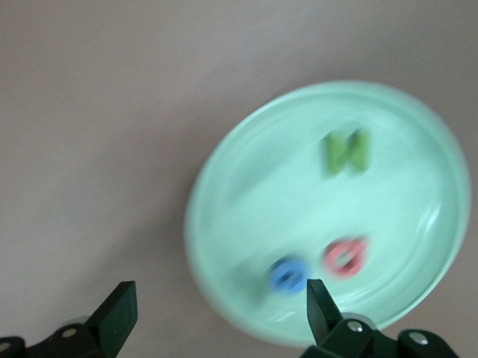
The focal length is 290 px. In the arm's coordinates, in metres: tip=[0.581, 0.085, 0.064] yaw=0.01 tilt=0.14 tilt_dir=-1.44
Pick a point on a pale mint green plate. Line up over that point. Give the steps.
Pale mint green plate: pixel (266, 203)
Going straight down, the gripper lands at: (224, 238)
Offset right in the picture ≈ 0.032 m
Offset up in the picture ≈ 0.027 m
Picture right, in the arm's axes = (cos(yaw), sin(yaw)) = (cos(0.01), sin(0.01)) = (1.000, 0.010)
Picture up, in the arm's axes = (-sin(yaw), cos(yaw)) = (-0.010, 1.000)
Move = offset right × picture right + offset up × picture up = 0.032 × (1.000, 0.010) + 0.027 × (-0.010, 1.000) = (0.032, 0.027) m
Goal = tip + move = (0.581, 0.085) + (0.032, 0.027) = (0.613, 0.112) m
Distance to move = √(0.032² + 0.027²) = 0.042 m
Lined up to begin with (within 0.02 m)? 0.042 ≥ 0.02, so no
